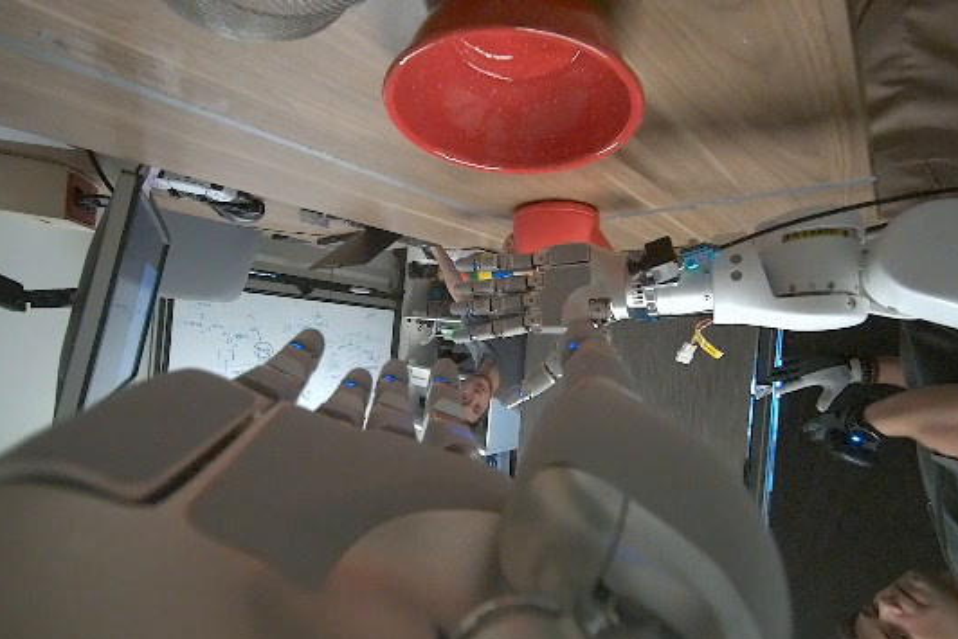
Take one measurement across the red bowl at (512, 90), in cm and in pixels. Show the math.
Actual span: about 14.5 cm
Opposite edges: (384, 87), (641, 87)
Apparent span = 641 - 384 = 257 px
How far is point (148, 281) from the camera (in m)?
0.911
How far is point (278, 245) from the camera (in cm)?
212.2
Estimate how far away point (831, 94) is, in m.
0.293
